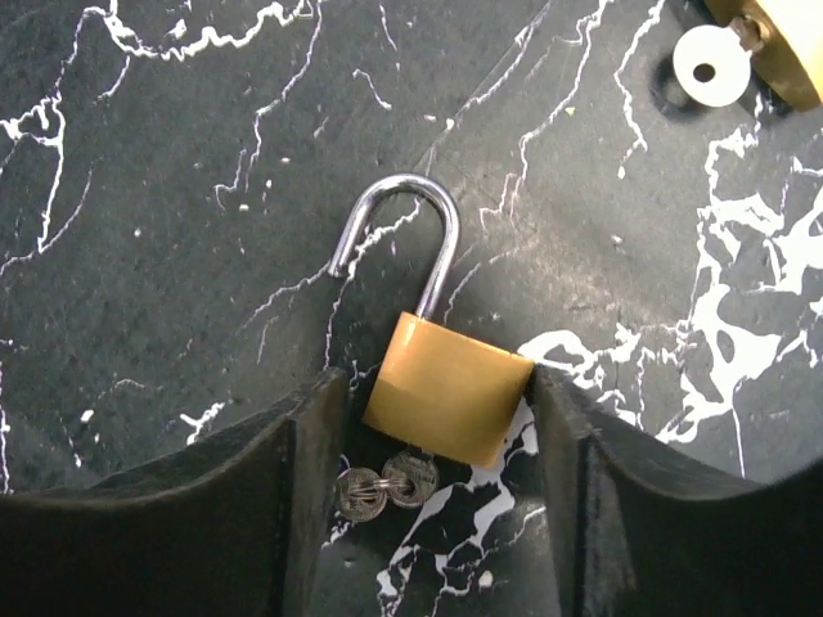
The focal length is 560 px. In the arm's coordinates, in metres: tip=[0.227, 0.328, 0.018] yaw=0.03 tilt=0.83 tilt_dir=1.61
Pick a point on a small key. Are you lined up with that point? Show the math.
Small key: pixel (410, 469)
Going straight down, the gripper lands at: (437, 380)
Gap right in the picture ≈ -0.008 m
Gap up in the picture ≈ -0.026 m
Picture right, in the arm's axes = (cos(yaw), sin(yaw)) = (cos(0.03), sin(0.03)) = (1.000, 0.030)
Picture up, in the arm's axes = (-sin(yaw), cos(yaw)) = (-0.030, 1.000)
Move = gap right * picture right + gap up * picture up = -0.008 * (1.000, 0.030) + (-0.026) * (-0.030, 1.000) = (-0.007, -0.026) m
Target = tip + move = (0.227, 0.328) + (-0.007, -0.026) = (0.220, 0.302) m
Length of the move = sqrt((-0.007)^2 + (-0.026)^2) = 0.027 m
Lined up (within 0.02 m)? 0.027 >= 0.02, so no
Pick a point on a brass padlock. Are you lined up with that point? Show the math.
Brass padlock: pixel (452, 379)
Going straight down, the gripper lands at: (437, 380)
Gap right in the picture ≈ 0.005 m
Gap up in the picture ≈ 0.002 m
Picture right, in the arm's axes = (cos(yaw), sin(yaw)) = (cos(0.03), sin(0.03)) = (1.000, 0.030)
Picture up, in the arm's axes = (-sin(yaw), cos(yaw)) = (-0.030, 1.000)
Move = gap right * picture right + gap up * picture up = 0.005 * (1.000, 0.030) + 0.002 * (-0.030, 1.000) = (0.005, 0.002) m
Target = tip + move = (0.227, 0.328) + (0.005, 0.002) = (0.232, 0.330) m
Length of the move = sqrt(0.005^2 + 0.002^2) = 0.005 m
Lined up (within 0.02 m)? 0.005 < 0.02, so yes
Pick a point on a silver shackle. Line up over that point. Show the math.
Silver shackle: pixel (403, 183)
Going straight down, the gripper lands at: (437, 380)
Gap right in the picture ≈ -0.008 m
Gap up in the picture ≈ 0.052 m
Picture right, in the arm's axes = (cos(yaw), sin(yaw)) = (cos(0.03), sin(0.03)) = (1.000, 0.030)
Picture up, in the arm's axes = (-sin(yaw), cos(yaw)) = (-0.030, 1.000)
Move = gap right * picture right + gap up * picture up = -0.008 * (1.000, 0.030) + 0.052 * (-0.030, 1.000) = (-0.010, 0.052) m
Target = tip + move = (0.227, 0.328) + (-0.010, 0.052) = (0.217, 0.380) m
Length of the move = sqrt((-0.010)^2 + 0.052^2) = 0.053 m
Lined up before the move (within 0.02 m)? 0.053 >= 0.02, so no
